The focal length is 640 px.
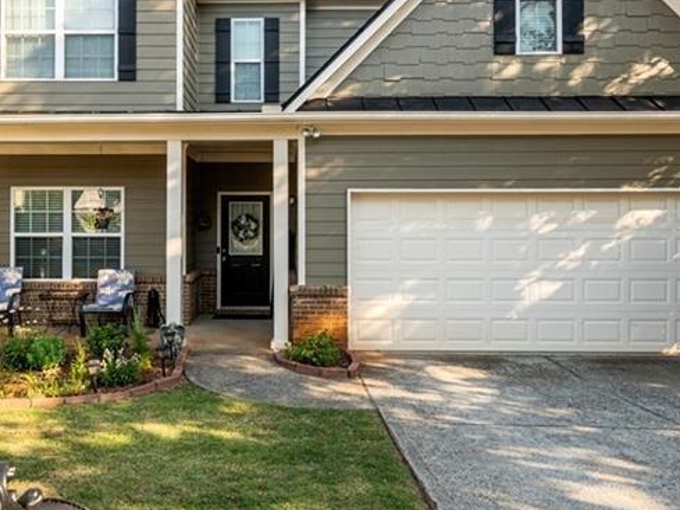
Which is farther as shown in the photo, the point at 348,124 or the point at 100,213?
the point at 100,213

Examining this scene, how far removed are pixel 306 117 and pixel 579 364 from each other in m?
4.93

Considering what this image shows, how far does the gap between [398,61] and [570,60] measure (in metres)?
2.50

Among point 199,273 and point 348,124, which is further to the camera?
point 199,273

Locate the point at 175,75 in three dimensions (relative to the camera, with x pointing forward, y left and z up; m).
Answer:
(10.27, 2.74, 2.98)

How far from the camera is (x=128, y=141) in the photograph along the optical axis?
9529 mm

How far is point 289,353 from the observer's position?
28.1 ft

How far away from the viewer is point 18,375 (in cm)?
733

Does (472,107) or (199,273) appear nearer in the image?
(472,107)

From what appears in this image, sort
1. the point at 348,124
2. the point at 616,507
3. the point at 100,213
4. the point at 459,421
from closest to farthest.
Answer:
the point at 616,507 → the point at 459,421 → the point at 348,124 → the point at 100,213

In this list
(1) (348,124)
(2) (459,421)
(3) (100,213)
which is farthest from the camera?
(3) (100,213)

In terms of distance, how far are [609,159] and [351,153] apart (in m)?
3.63

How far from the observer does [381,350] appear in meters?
9.37

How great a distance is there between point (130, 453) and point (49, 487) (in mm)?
854

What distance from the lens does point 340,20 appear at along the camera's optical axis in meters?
13.0

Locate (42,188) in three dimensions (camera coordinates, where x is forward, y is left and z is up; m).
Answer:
(10.91, 5.34, 1.20)

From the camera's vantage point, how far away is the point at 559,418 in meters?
6.72

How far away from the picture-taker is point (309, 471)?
501 centimetres

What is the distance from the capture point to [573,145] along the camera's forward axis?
950 centimetres

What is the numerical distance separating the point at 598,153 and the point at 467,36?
2490mm

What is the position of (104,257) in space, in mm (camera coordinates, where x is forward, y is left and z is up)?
(11065, 4215, -40)

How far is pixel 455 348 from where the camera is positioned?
9441 millimetres

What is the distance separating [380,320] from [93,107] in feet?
18.8
